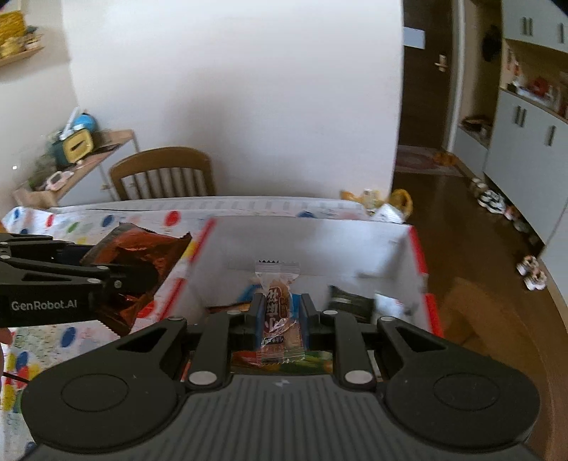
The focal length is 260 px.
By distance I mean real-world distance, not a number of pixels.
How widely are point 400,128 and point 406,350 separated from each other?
283.9 centimetres

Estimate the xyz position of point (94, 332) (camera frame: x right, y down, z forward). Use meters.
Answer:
(-0.304, 0.154, 0.335)

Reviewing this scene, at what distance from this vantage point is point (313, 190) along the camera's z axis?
1.291m

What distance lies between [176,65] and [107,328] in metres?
1.085

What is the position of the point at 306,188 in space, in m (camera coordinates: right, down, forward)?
(0.124, -0.241, 1.287)

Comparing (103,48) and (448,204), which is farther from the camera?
(448,204)

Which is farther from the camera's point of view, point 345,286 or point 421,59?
point 421,59

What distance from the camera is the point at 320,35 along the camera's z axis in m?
0.813

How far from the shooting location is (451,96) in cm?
202.4

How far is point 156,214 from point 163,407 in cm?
60.2

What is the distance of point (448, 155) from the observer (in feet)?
7.375

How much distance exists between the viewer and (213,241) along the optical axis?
36.6cm

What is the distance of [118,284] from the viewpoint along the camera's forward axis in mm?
136

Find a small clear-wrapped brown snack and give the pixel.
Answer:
(280,316)

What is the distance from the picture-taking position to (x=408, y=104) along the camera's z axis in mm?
2206

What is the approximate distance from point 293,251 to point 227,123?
933 mm

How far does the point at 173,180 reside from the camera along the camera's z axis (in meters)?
0.927

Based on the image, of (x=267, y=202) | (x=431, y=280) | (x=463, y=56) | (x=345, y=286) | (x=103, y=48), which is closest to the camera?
(x=345, y=286)
